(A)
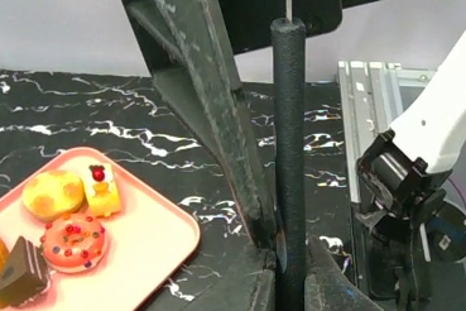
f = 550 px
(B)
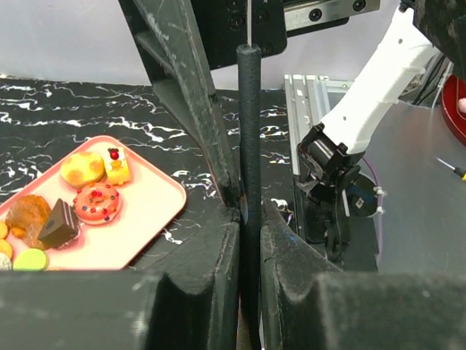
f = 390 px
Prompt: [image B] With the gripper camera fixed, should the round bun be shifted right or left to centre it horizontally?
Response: right

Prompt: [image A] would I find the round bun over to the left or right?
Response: left

